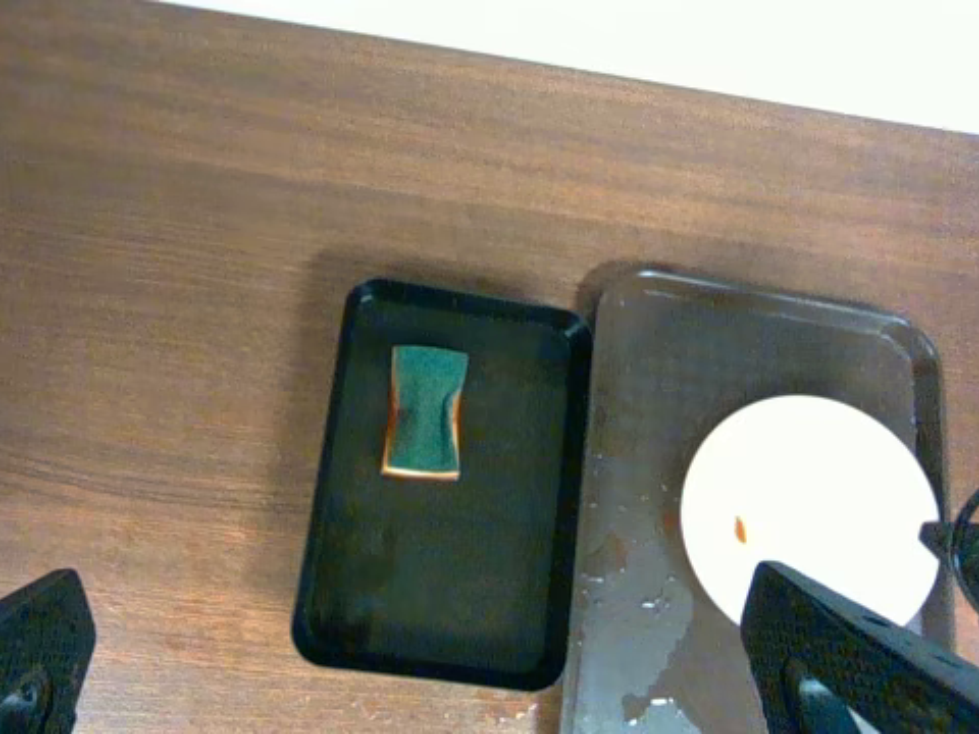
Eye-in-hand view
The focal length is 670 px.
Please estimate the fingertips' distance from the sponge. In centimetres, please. approximately 39.0 centimetres
